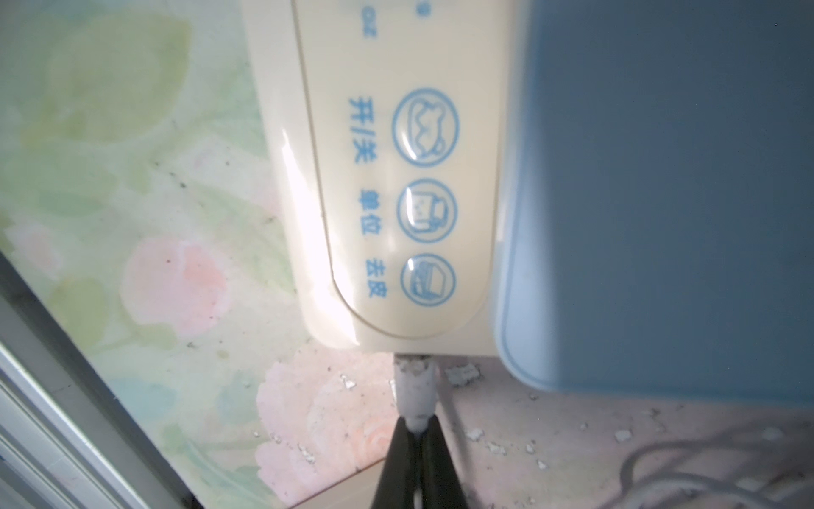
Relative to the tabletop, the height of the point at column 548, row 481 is 0 mm.
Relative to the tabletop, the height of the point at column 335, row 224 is 18 mm.
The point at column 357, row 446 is 0 mm above the tabletop.
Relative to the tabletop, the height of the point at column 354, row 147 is 17 mm.
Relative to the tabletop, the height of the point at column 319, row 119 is 16 mm.
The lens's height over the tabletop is 79 mm.
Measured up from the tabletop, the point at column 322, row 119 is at 16 mm.
